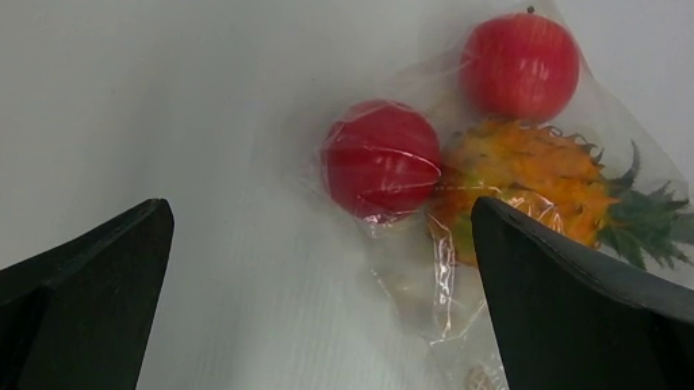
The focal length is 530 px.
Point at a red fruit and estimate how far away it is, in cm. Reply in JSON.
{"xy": [521, 58], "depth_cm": 34.2}
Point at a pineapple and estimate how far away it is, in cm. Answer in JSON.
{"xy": [543, 171], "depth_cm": 29.7}
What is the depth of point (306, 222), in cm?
36.3
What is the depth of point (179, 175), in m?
0.352
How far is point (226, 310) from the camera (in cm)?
34.2
